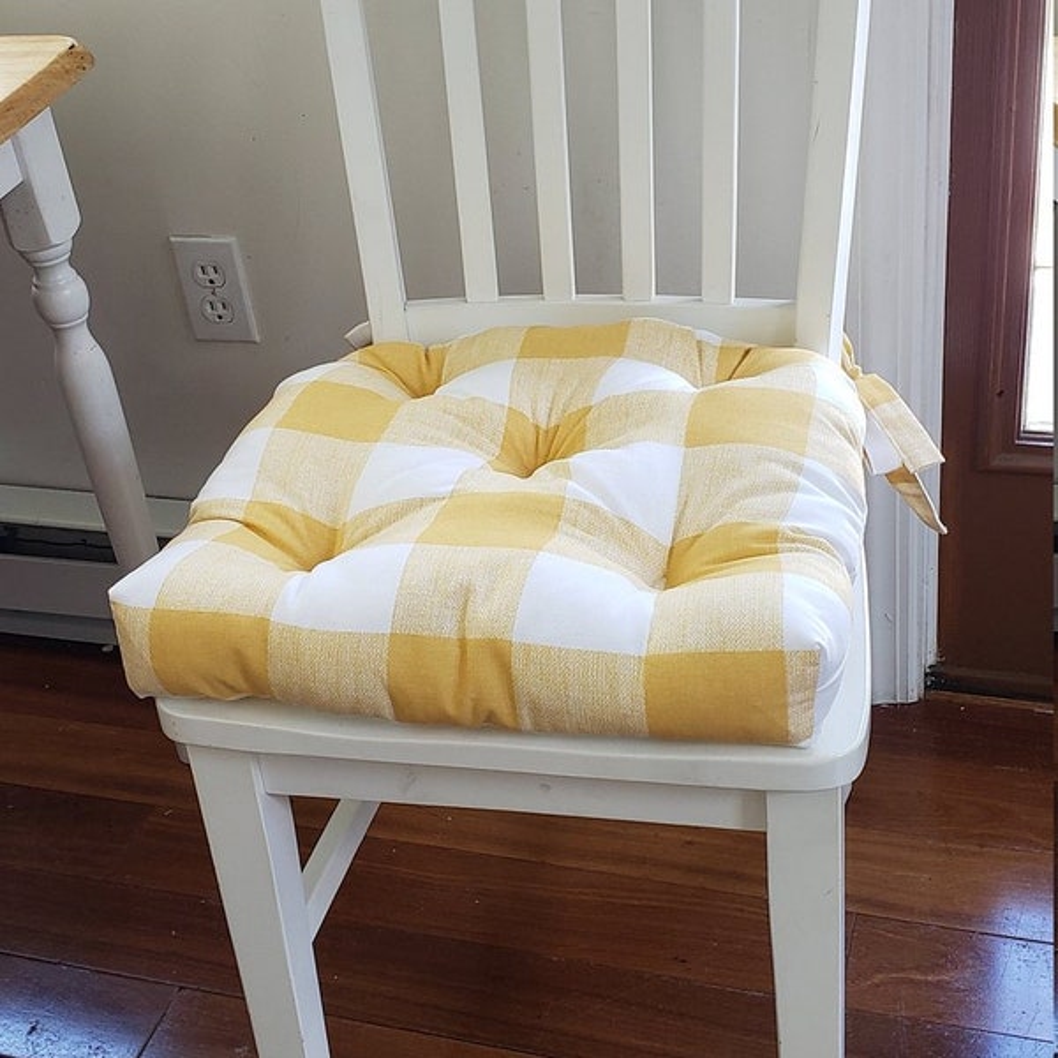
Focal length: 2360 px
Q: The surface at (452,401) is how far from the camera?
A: 167.1 cm
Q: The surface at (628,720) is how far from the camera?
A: 144.4 cm
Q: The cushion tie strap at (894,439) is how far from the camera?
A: 171.3 cm
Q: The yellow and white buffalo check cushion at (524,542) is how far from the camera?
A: 151.6 cm
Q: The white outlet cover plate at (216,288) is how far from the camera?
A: 212.3 cm
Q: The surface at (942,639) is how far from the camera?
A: 209.9 cm
